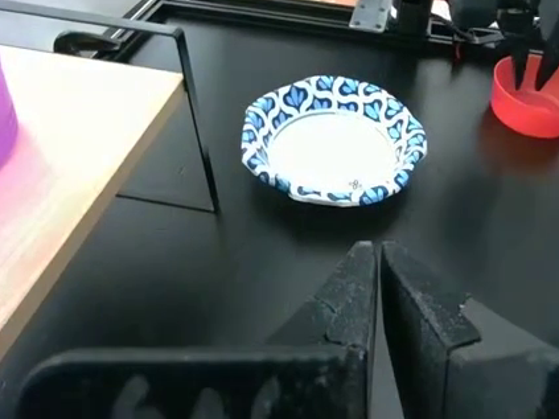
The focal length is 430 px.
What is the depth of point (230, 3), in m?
0.695
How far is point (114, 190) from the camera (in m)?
0.237
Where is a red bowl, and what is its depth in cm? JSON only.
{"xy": [542, 113], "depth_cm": 49.3}
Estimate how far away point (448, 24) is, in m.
0.653
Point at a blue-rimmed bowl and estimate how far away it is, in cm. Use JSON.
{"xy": [333, 136], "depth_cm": 48.3}
